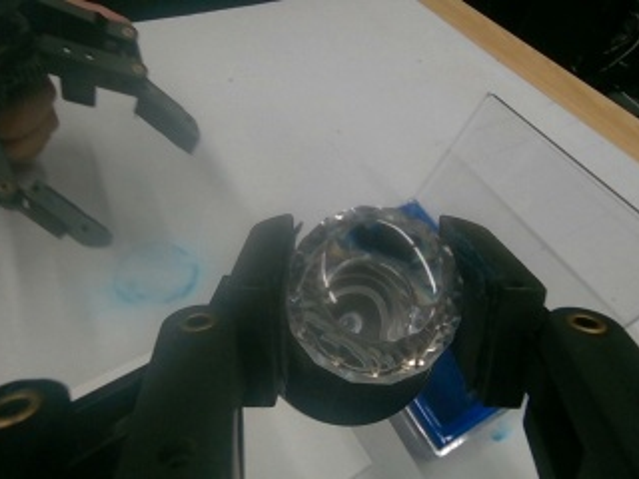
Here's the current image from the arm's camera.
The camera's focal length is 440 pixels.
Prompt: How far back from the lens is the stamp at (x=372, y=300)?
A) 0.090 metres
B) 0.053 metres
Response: A

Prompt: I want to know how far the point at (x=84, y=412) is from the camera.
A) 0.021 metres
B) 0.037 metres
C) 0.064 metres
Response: C

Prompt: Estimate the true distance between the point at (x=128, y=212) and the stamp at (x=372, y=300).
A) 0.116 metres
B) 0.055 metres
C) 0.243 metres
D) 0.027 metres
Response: C

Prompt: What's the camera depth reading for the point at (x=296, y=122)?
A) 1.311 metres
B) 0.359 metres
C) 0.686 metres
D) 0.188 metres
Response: B

